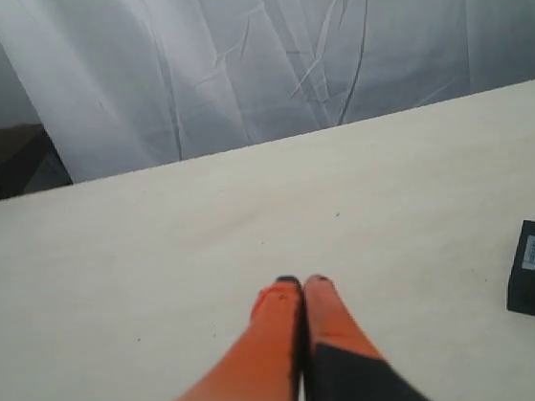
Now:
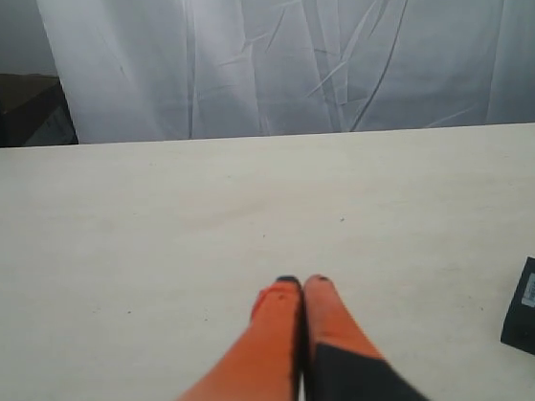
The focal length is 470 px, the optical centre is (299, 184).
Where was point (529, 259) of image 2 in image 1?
[525, 222]
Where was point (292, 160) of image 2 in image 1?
[281, 164]
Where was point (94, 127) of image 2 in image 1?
[86, 165]
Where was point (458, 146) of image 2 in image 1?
[444, 122]
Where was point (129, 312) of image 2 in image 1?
[140, 343]
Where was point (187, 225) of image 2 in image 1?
[186, 247]
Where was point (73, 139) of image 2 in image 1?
[68, 179]
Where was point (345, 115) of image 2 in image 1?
[329, 110]
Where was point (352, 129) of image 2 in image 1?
[339, 123]
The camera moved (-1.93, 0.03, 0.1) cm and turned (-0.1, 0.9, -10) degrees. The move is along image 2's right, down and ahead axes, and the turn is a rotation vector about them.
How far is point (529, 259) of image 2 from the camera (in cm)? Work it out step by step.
Match in image 1: (525, 222)
Lens distortion: small
With the camera's turn undone = (525, 222) rotated by (0.1, -0.9, 10) degrees = (506, 259)
Disparity in x = 506 - 529 = -23 px
Pixels from centre = 506 - 299 = 207 px
Depth = (focal length · move right - pixels from centre · move ahead) / disparity = (470 · (-1.93) - 207 · 0.1) / (-23) = (-907.1 - 20.7) / (-23) = -927.8 / (-23) = 40.3 cm
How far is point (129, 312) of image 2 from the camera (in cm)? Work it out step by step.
Match in image 1: (140, 343)
Lens distortion: small
With the camera's turn undone = (140, 343) rotated by (0.1, -0.9, 10) degrees = (107, 312)
Disparity in x = 107 - 129 = -22 px
Pixels from centre = 107 - 299 = -192 px
Depth = (focal length · move right - pixels from centre · move ahead) / disparity = (470 · (-1.93) - (-192) · 0.1) / (-22) = (-907.1 - (-19.2)) / (-22) = -887.9 / (-22) = 40.4 cm
